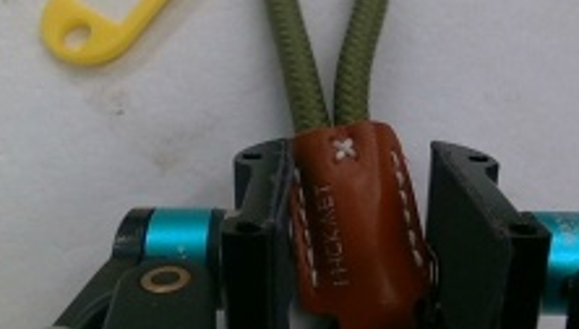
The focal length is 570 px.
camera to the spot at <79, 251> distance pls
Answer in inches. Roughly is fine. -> approximately 4 in
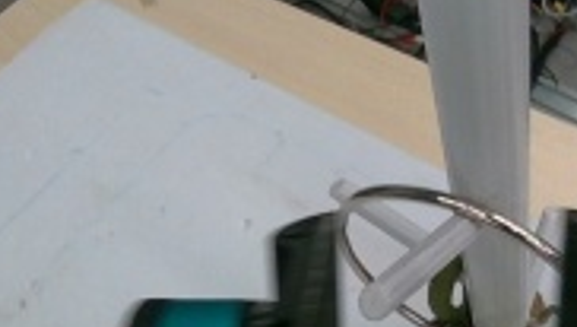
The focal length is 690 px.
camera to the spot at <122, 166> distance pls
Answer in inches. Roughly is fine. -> approximately 19 in
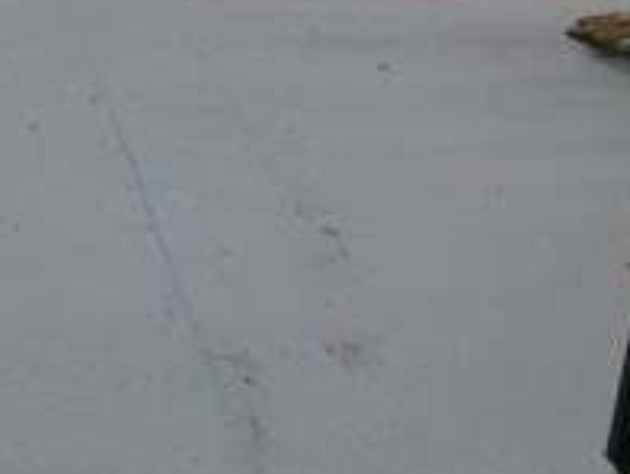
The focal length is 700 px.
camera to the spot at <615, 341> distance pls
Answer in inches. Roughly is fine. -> approximately 10 in
